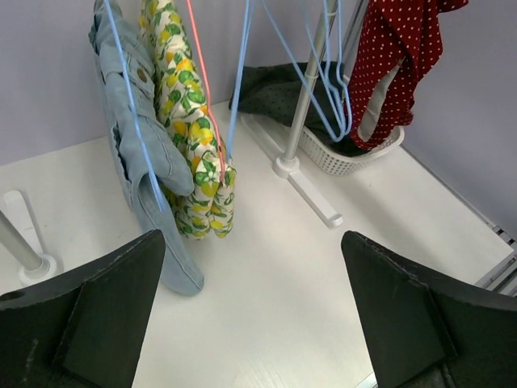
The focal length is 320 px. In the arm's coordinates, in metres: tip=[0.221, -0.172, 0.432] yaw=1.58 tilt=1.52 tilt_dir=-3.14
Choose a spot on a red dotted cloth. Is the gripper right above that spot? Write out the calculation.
Red dotted cloth: at (401, 28)
Going straight down, the gripper lands at: (219, 372)
Gap right in the picture: about 0.181 m
Gap up in the picture: about 0.327 m
Picture right, in the arm's axes = (cos(yaw), sin(yaw)) = (cos(1.58), sin(1.58)) = (-0.009, 1.000)
Picture up, in the arm's axes = (-sin(yaw), cos(yaw)) = (-1.000, -0.009)
Move = gap right * picture right + gap up * picture up = 0.181 * (-0.009, 1.000) + 0.327 * (-1.000, -0.009) = (-0.329, 0.178) m
New position = tip + move = (0.221, -0.172) + (-0.329, 0.178) = (-0.108, 0.006) m
Distance to move = sqrt((-0.329)^2 + 0.178^2) = 0.374 m
Lined up (within 0.02 m)? 0.374 >= 0.02, so no
